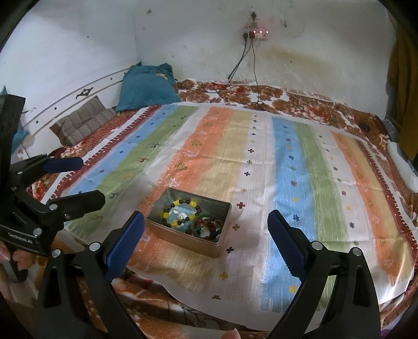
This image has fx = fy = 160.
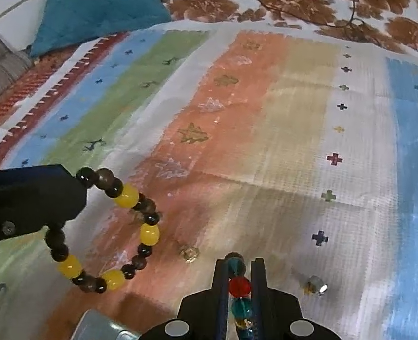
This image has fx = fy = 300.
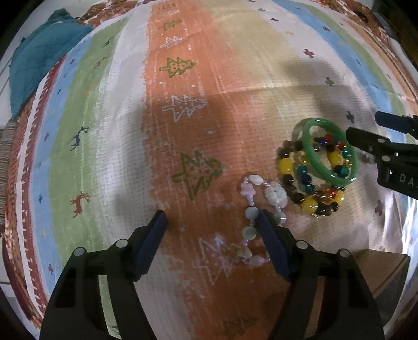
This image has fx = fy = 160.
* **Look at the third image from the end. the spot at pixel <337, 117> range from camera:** 0.71 m
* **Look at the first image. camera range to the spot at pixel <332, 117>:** 0.72 m
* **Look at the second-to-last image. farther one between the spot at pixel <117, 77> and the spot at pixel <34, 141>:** The spot at pixel <117, 77>
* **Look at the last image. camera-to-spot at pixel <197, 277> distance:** 0.11 m
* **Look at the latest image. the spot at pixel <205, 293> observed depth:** 0.10 m
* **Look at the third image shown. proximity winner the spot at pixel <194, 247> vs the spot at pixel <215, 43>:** The spot at pixel <194, 247>
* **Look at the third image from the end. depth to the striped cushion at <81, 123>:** 0.64 m
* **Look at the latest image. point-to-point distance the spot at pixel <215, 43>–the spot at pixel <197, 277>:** 0.26 m
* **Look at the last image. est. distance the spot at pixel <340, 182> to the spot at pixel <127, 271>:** 0.17 m
